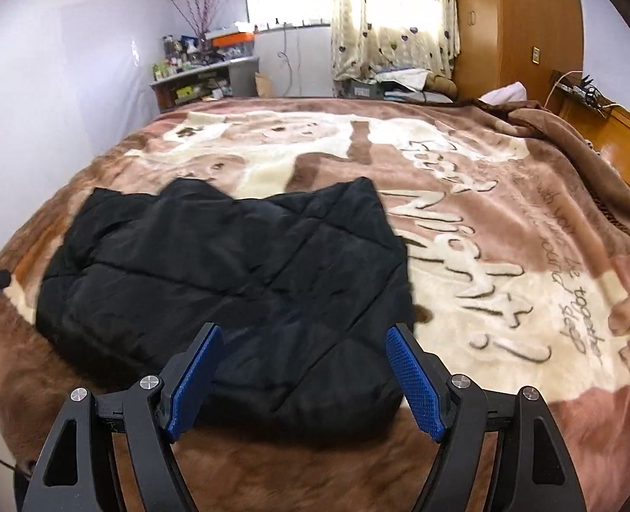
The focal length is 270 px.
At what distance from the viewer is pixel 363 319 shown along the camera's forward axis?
0.204 meters

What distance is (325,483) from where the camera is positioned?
18.1 cm

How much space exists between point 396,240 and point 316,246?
7.3 cm

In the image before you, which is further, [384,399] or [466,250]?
[466,250]

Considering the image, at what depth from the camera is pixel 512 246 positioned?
36.7cm

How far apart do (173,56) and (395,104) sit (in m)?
1.779

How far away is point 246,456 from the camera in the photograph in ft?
0.653

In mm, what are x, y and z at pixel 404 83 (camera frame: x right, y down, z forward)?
(575, -1080, 1351)

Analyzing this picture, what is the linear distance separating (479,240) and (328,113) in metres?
0.743

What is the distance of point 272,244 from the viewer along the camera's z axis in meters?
0.254

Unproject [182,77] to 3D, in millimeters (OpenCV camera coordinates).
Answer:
(-938, -1303, 1430)

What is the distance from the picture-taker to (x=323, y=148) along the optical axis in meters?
0.645

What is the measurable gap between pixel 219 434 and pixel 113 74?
204.9 cm

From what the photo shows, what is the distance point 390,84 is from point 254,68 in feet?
3.261

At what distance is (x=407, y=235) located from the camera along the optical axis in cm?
40.9

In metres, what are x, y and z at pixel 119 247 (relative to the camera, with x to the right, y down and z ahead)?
(-0.215, -0.010, 0.236)

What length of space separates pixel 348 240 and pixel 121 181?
67.5 cm

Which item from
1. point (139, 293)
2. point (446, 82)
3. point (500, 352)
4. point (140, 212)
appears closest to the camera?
point (139, 293)

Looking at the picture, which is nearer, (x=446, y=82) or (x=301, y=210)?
(x=301, y=210)

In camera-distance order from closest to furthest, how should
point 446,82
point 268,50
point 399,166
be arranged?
point 399,166, point 446,82, point 268,50

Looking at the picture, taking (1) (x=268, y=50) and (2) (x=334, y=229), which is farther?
(1) (x=268, y=50)

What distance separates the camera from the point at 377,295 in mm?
210

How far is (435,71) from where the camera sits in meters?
1.369
